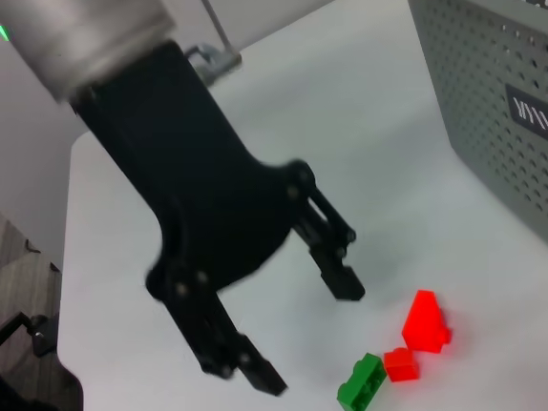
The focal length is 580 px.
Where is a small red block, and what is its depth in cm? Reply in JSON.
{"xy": [401, 363], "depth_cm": 30.1}
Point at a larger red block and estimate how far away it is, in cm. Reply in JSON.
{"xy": [425, 322], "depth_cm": 31.2}
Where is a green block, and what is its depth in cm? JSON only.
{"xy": [362, 384], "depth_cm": 30.1}
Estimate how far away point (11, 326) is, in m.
1.63
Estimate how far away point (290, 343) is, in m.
0.36
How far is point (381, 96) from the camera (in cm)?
52.1
